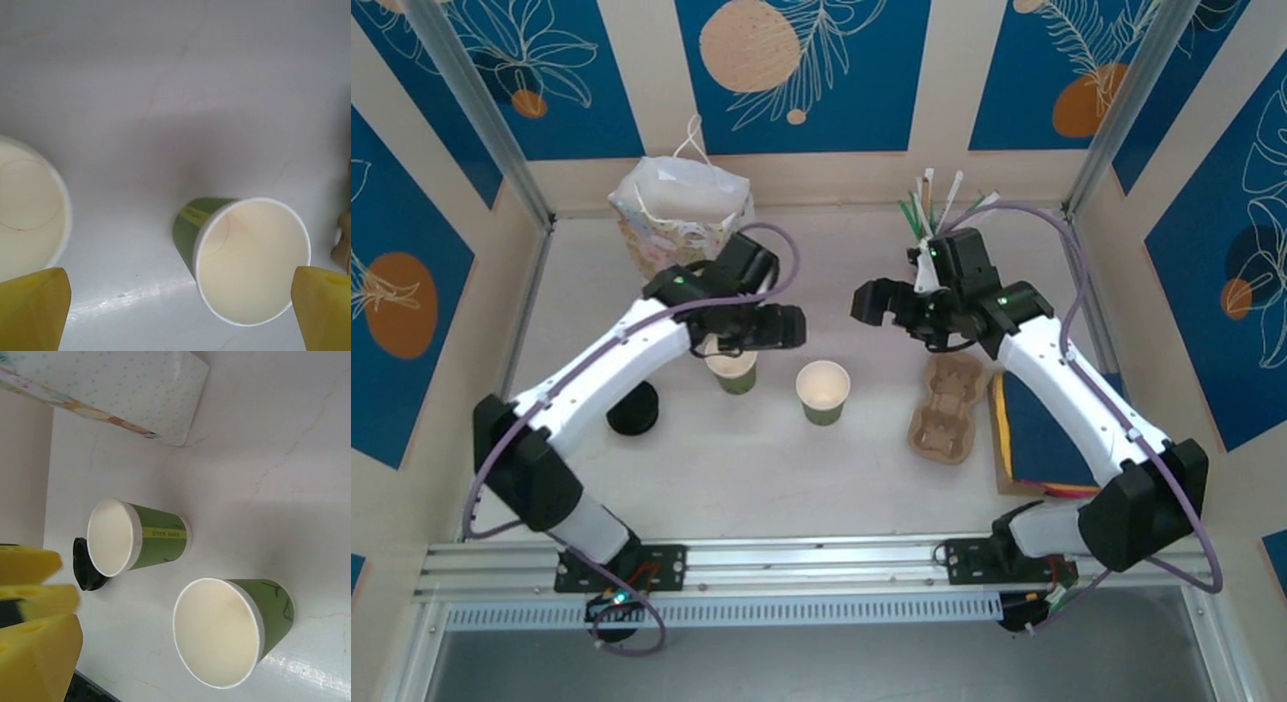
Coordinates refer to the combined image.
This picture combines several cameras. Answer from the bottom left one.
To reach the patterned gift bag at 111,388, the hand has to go left.
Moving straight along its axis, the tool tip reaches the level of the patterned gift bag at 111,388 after 26.3 centimetres.
